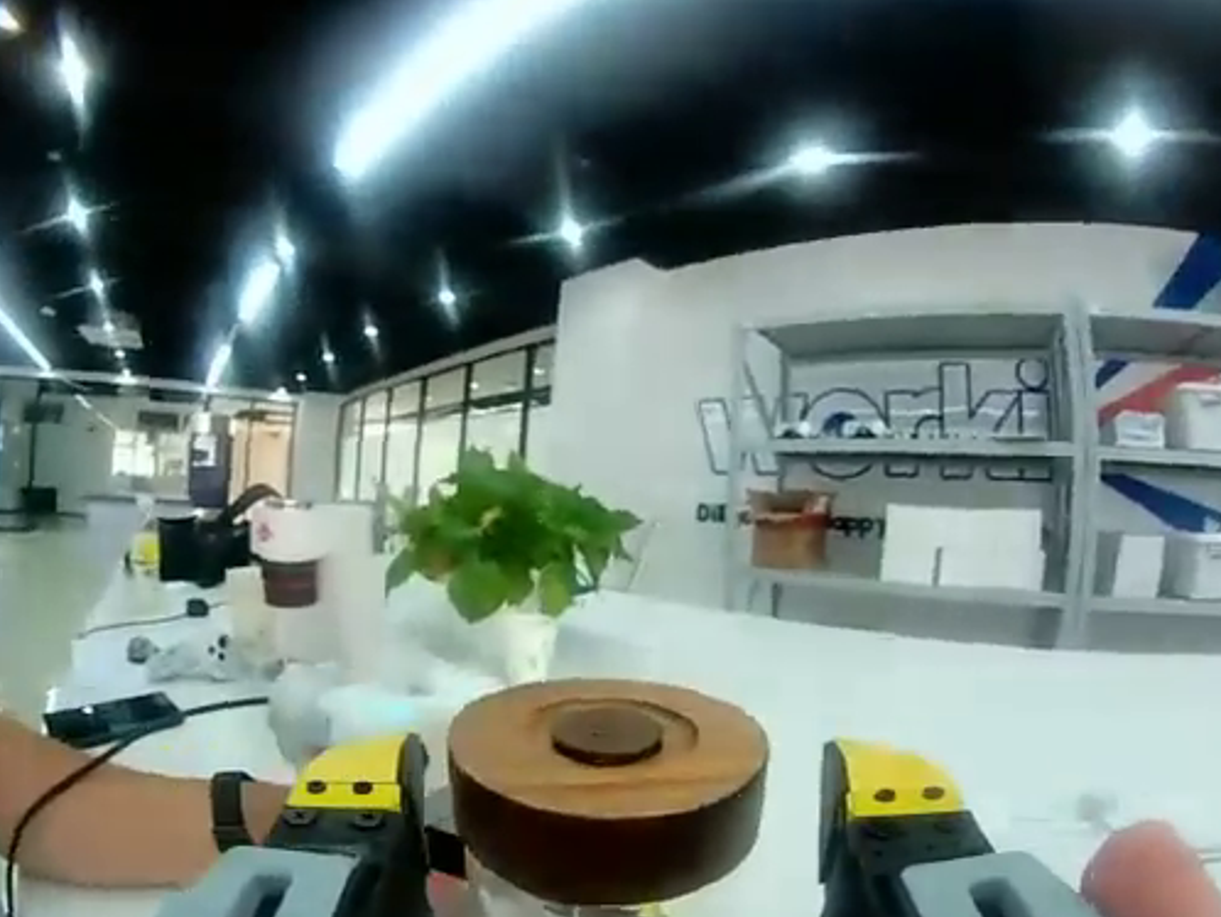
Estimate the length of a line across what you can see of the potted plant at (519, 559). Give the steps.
True size ≈ 26.1 cm
Edges: (430, 496), (574, 598)
Apparent size = √((574 − 430)² + (598 − 496)²) = 176 px
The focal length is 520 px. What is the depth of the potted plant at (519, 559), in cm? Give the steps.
Depth = focal length × true size / apparent size = 520 × 26.1 / 176 = 77.1 cm
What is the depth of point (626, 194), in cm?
277.6
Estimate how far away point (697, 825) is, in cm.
8.2
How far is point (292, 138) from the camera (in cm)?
177.8
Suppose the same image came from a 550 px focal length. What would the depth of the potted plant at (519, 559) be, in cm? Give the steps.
Depth = focal length × true size / apparent size = 550 × 26.1 / 176 = 81.6 cm
